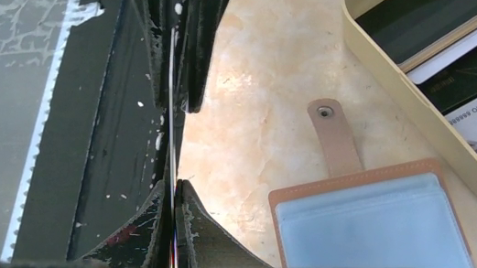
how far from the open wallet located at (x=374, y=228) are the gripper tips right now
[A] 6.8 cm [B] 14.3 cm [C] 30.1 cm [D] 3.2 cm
B
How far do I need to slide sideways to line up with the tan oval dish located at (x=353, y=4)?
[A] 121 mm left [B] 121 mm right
B
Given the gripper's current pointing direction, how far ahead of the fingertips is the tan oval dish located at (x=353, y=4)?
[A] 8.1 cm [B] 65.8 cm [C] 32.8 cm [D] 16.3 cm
D
